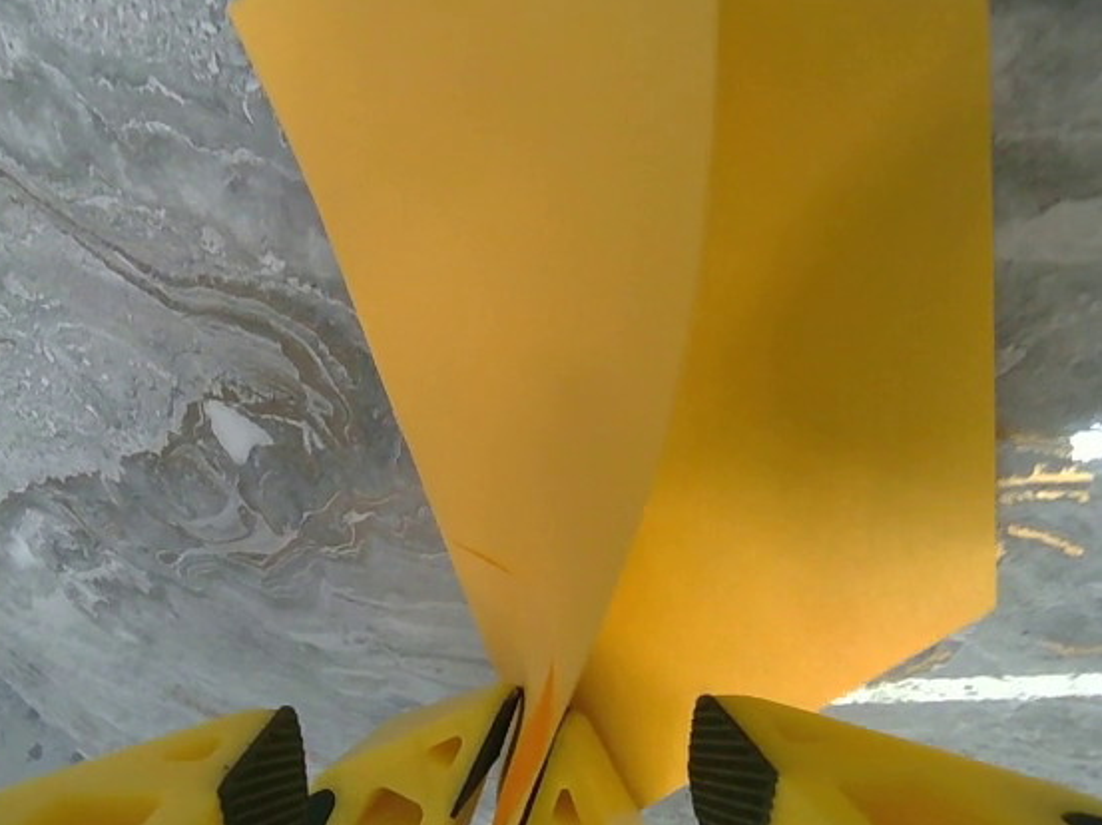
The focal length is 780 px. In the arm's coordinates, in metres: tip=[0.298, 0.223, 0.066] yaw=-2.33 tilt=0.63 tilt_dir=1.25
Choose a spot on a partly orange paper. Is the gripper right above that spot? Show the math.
Partly orange paper: at (495, 122)
Where the gripper would land: (660, 496)
Error right in the image ≈ -0.031 m
Error up in the image ≈ 0.053 m
Image right, in the arm's axes = (cos(yaw), sin(yaw)) = (cos(-2.33), sin(-2.33)) = (-0.688, -0.725)
Image up, in the arm's axes = (-sin(yaw), cos(yaw)) = (0.725, -0.688)
Move = error right · image right + error up · image up = -0.031 · (-0.688, -0.725) + 0.053 · (0.725, -0.688) = (0.060, -0.014) m
Target = tip + move = (0.298, 0.223) + (0.060, -0.014) = (0.358, 0.209) m
Distance to move = √(0.060² + (-0.014)²) = 0.062 m
Lined up (within 0.02 m)? 0.062 ≥ 0.02, so no
